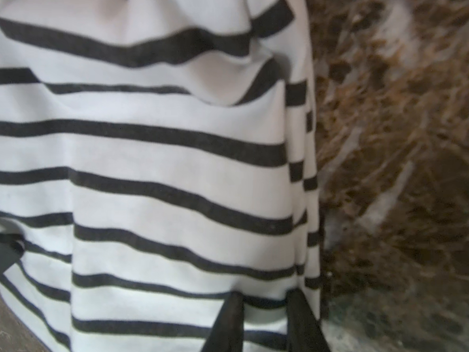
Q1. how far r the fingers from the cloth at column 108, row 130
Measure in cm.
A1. 7.8 centimeters

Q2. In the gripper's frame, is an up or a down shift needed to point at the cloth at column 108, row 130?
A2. up

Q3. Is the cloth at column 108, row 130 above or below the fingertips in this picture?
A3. above

